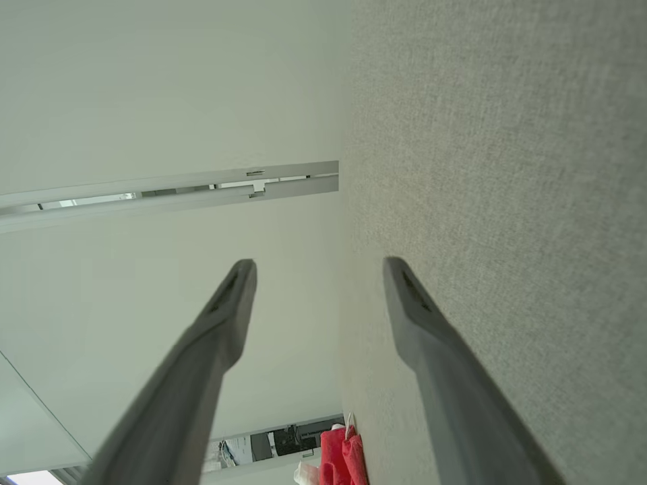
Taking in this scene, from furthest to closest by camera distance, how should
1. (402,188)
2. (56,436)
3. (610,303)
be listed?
1. (56,436)
2. (402,188)
3. (610,303)

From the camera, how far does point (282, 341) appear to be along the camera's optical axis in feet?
3.48

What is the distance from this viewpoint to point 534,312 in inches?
5.68

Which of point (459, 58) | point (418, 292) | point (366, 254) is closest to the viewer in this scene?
point (418, 292)

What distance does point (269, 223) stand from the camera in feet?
2.73

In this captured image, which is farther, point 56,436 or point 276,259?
point 56,436

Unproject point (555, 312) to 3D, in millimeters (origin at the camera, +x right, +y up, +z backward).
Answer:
(92, -28, -134)

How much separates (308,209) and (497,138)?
0.69 metres

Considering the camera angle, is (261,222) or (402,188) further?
(261,222)

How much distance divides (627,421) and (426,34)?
0.20m

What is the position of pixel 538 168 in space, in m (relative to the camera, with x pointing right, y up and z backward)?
(0.083, 0.029, -0.131)

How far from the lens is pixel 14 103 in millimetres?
591

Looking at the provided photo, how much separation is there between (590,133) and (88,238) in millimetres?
910

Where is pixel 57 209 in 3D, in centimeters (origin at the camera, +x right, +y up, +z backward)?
(-59.4, 7.5, -70.4)

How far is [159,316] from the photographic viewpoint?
91.0 centimetres

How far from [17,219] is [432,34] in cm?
89.9

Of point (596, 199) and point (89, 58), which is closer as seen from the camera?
point (596, 199)

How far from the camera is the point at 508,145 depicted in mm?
142

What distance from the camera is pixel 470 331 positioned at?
18.6 cm

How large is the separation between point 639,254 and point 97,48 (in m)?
0.78

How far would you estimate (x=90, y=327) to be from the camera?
883mm

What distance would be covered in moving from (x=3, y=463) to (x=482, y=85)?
5.746 feet

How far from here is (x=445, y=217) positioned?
0.19m
